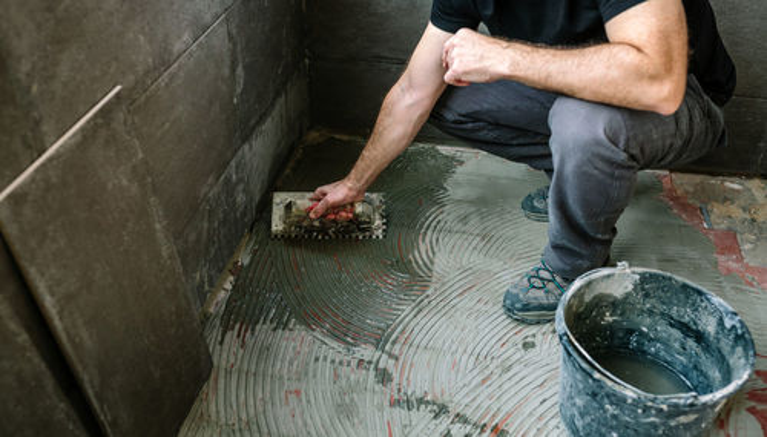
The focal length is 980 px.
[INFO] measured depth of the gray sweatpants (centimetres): 195
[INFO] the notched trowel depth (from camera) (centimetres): 231
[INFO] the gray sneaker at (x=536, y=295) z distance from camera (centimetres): 213
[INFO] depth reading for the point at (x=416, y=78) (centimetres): 216
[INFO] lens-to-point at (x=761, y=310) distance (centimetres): 216
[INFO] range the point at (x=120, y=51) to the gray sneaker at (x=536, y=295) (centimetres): 100
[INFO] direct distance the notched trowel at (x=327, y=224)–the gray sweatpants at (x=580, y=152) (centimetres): 65
